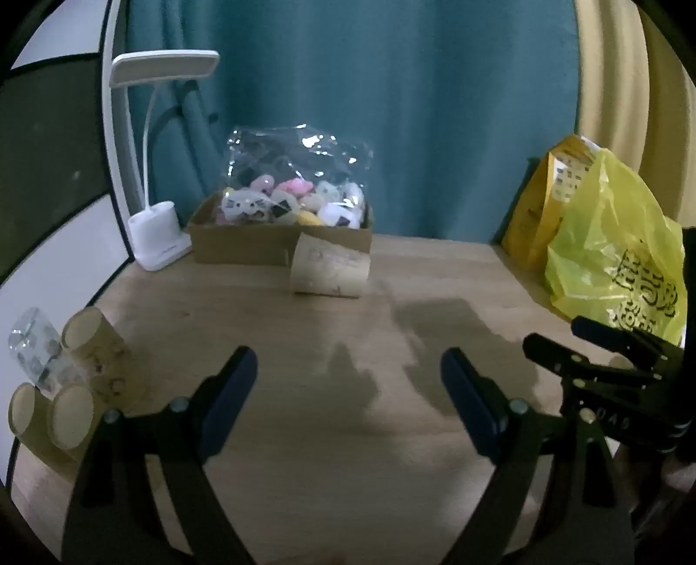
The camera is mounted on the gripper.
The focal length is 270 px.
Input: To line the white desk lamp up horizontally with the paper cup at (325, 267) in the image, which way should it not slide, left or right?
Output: left
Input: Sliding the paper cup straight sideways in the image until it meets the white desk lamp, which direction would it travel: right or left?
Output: left
